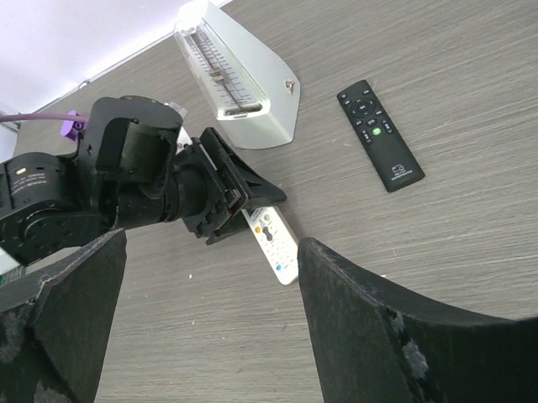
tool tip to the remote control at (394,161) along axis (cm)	20.3
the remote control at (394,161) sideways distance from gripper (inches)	right 7.7
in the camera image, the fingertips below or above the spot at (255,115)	below
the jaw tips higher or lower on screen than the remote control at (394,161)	lower
